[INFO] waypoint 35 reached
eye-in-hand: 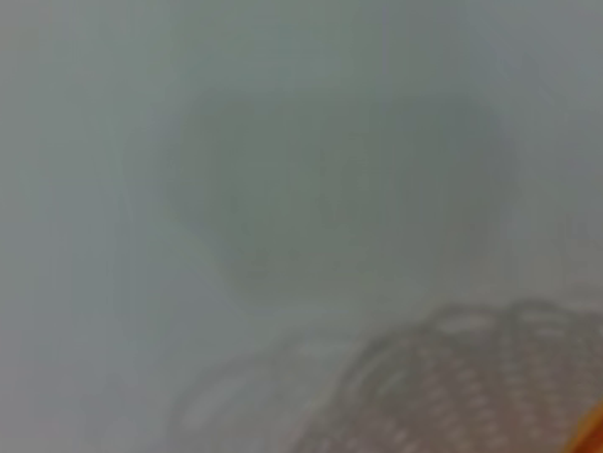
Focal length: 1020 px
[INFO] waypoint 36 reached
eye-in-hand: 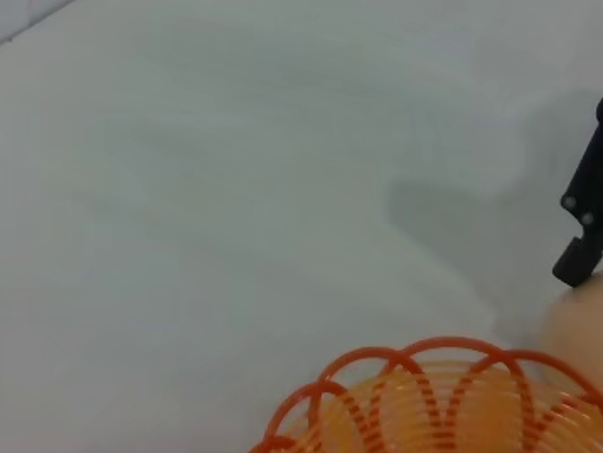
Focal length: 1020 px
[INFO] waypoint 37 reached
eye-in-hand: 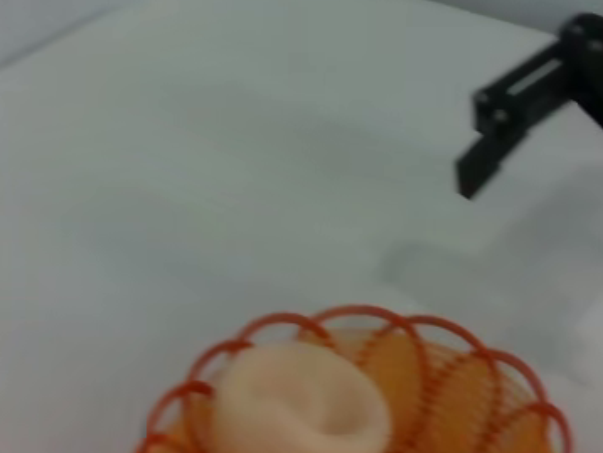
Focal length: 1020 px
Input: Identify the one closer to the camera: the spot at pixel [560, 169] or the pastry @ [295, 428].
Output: pastry @ [295, 428]
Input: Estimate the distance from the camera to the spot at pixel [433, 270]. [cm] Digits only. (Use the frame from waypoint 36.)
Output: 47.2
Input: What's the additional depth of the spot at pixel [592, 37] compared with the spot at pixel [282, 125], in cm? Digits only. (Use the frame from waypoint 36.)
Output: 16.9
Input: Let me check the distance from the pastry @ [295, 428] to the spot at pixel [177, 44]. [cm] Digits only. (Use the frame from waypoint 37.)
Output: 44.6
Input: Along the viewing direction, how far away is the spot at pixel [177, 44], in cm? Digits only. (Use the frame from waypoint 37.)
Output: 72.3
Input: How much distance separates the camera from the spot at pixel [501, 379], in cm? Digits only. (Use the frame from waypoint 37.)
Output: 39.7
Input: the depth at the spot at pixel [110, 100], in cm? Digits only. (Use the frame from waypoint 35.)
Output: 23.4
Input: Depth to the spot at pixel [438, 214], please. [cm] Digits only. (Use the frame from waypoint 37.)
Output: 58.4
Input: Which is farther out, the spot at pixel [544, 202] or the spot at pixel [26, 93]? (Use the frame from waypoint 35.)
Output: spot at pixel [544, 202]
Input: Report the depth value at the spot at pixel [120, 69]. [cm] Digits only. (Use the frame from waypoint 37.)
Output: 67.0
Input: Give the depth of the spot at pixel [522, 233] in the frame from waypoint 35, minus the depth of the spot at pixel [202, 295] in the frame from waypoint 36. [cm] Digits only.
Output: -12.5
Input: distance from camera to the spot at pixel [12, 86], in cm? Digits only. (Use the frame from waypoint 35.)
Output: 22.0
